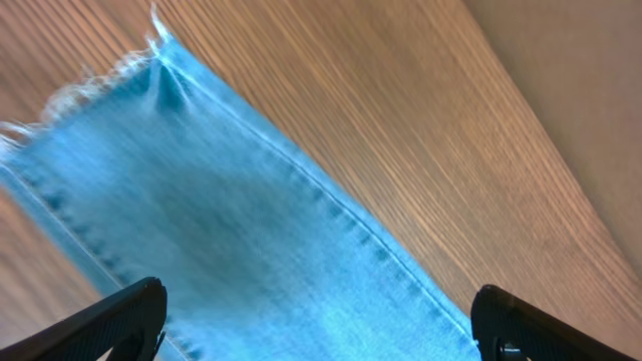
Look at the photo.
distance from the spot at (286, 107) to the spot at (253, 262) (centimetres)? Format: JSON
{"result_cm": 11.2}
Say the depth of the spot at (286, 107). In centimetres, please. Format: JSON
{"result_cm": 24.0}
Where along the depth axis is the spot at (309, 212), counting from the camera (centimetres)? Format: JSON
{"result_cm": 23.5}
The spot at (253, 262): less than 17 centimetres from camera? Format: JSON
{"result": false}
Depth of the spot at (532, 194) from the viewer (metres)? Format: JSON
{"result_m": 0.307}
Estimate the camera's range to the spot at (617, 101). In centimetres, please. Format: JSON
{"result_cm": 26.3}
